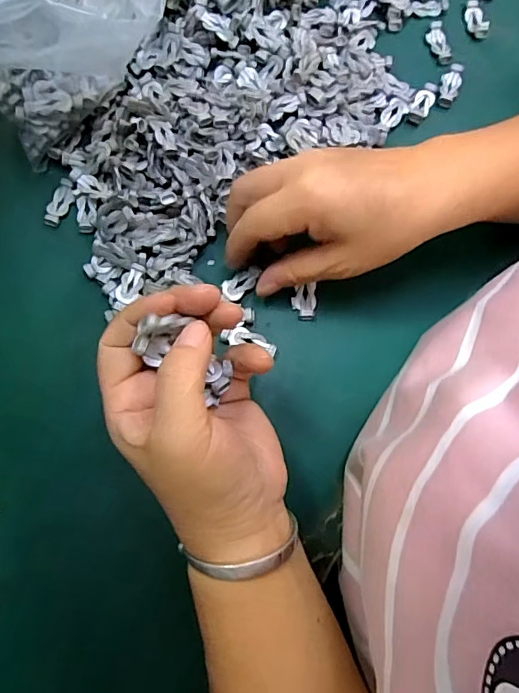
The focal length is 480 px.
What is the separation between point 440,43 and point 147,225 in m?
0.268

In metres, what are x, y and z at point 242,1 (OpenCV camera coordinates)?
(-0.013, -0.256, 0.348)

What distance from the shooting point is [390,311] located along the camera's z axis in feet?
1.049

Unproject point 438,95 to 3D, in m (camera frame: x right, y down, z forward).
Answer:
(0.132, -0.185, 0.356)

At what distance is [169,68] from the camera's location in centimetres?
34.0

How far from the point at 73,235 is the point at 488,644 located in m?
0.300

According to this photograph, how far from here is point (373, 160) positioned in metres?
0.257

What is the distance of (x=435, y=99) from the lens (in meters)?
0.355

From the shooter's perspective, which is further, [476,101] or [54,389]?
[476,101]

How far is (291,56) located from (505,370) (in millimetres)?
264

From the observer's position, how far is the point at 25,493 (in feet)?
0.899

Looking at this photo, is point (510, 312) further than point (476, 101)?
No

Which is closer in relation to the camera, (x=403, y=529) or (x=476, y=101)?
(x=403, y=529)

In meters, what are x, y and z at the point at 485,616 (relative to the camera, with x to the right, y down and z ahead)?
(0.060, 0.071, 0.135)

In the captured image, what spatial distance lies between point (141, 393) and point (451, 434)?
133 millimetres

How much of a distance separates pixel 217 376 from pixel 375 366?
0.382 ft

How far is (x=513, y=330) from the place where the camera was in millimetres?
229

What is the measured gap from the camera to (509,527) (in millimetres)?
149

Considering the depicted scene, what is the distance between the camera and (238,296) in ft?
1.009

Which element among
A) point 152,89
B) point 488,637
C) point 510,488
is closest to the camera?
point 488,637

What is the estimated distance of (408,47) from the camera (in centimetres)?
36.8

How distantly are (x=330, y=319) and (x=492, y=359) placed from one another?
108 mm

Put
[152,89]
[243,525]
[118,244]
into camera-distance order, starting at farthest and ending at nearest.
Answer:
[152,89] > [118,244] > [243,525]
